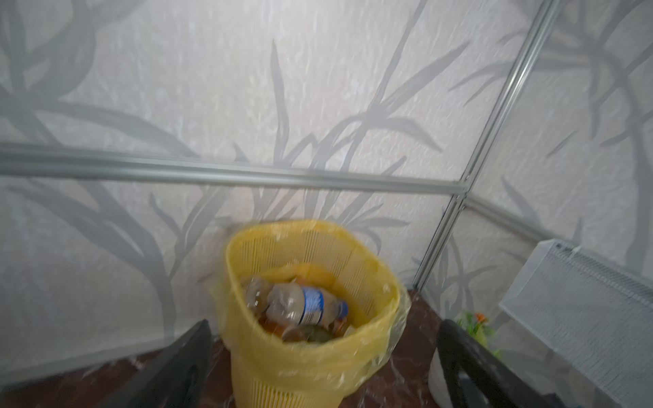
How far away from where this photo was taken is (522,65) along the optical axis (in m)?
0.598

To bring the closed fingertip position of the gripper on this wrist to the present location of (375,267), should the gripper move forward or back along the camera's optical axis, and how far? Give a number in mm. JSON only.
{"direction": "forward", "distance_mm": 317}

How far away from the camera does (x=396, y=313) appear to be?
324 millimetres

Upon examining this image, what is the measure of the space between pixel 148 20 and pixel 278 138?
0.755ft

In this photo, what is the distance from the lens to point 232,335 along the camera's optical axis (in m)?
0.300

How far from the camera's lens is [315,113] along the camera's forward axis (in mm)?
454

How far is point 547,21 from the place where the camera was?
55.8cm

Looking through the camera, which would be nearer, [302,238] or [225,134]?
[225,134]

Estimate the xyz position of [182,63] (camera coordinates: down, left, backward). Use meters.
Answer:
(-0.193, 0.211, -0.338)

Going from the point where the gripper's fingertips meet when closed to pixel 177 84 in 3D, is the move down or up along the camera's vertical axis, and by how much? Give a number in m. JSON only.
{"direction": "up", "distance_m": 0.219}

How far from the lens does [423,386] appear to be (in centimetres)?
54.8

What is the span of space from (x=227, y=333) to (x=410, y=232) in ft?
2.036

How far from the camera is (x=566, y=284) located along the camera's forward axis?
0.524m

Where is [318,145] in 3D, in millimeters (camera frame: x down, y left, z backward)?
(-115, 15, -487)

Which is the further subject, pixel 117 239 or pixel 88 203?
pixel 117 239

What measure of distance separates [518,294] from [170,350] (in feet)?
2.490

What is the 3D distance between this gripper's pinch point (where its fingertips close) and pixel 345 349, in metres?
0.195

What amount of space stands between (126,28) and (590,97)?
879 mm

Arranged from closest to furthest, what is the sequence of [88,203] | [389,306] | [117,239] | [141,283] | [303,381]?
[303,381]
[389,306]
[88,203]
[117,239]
[141,283]

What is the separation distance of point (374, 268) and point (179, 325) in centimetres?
47.1

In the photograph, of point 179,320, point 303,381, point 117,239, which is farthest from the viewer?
point 179,320

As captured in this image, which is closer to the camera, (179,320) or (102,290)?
(102,290)

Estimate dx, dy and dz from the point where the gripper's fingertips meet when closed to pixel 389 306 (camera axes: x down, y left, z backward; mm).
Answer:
(88, -93, -233)

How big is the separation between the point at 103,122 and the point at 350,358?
17.69 inches

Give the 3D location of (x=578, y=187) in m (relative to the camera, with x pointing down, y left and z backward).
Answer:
(-0.035, -0.584, -0.527)

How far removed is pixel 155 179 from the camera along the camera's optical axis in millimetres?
387

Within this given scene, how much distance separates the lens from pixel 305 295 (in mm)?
405
